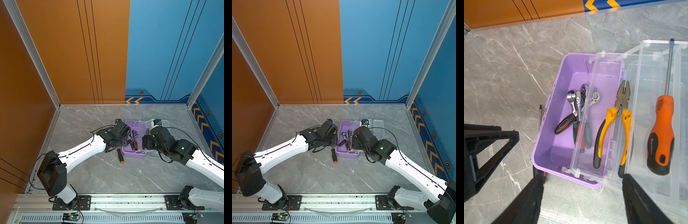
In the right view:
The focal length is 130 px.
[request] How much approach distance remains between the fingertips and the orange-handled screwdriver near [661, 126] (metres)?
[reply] 0.082
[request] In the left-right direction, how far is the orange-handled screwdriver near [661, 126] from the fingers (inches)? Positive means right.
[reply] 4.4
